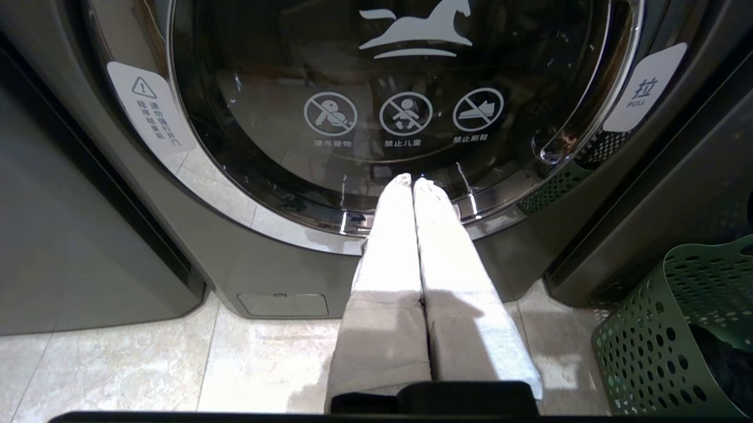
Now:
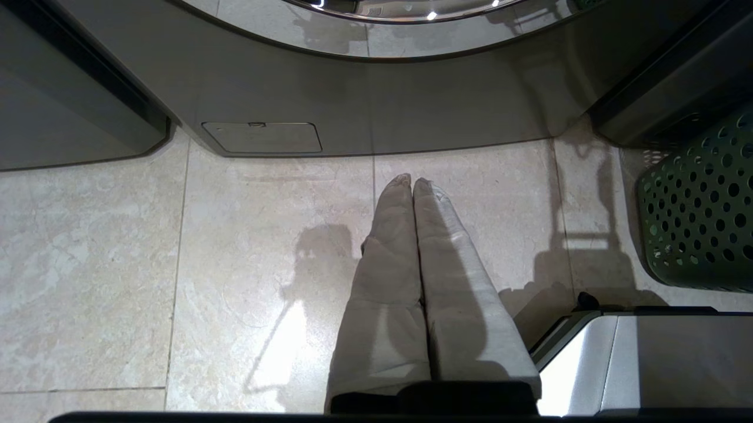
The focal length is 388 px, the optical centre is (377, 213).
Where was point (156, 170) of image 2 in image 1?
[188, 330]
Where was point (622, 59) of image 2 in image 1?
[547, 249]
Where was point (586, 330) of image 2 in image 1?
out of view
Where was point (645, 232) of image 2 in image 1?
[605, 383]
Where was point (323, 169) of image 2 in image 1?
[328, 328]
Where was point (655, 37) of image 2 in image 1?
[564, 236]
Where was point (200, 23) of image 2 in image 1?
[256, 237]
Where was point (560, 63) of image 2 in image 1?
[502, 253]
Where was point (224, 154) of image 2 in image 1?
[247, 316]
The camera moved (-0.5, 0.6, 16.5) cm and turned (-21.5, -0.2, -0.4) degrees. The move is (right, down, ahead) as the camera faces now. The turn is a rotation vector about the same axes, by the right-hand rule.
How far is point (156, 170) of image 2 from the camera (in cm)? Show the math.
In image 1: (188, 330)
Lens distortion: small
Without the rotation = (188, 330) rotated by (21.5, 0.2, 0.4) degrees = (197, 180)
Disparity in x = 197 - 156 = 41 px
Pixels from centre = 197 - 377 = -180 px
Depth = (focal length * move right - pixels from centre * move ahead) / disparity = (388 * (-0.5) - (-180) * 16.5) / 41 = (-194 - (-2970)) / 41 = 2776 / 41 = 67.7 cm
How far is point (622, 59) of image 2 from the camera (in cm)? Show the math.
In image 1: (547, 249)
Lens distortion: small
Without the rotation = (547, 249) rotated by (21.5, 0.2, 0.4) degrees = (555, 101)
Disparity in x = 555 - 622 = -67 px
Pixels from centre = 555 - 377 = 178 px
Depth = (focal length * move right - pixels from centre * move ahead) / disparity = (388 * (-0.5) - 178 * 16.5) / (-67) = (-194 - 2937) / (-67) = -3131 / (-67) = 46.7 cm
